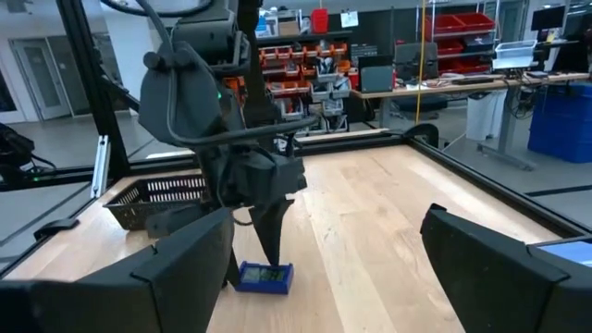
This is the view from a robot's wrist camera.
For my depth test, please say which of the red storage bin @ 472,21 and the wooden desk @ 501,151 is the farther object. the red storage bin
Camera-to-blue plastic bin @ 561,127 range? 255.1 centimeters
